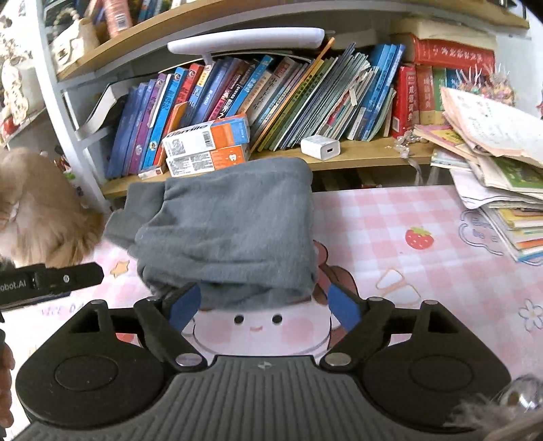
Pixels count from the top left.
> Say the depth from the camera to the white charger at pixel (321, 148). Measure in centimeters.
37.1 cm.
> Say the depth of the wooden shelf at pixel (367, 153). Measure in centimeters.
38.7 cm.
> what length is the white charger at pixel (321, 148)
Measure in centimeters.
6.7 cm.
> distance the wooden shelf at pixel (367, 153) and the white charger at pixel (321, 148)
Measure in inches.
3.4 in.
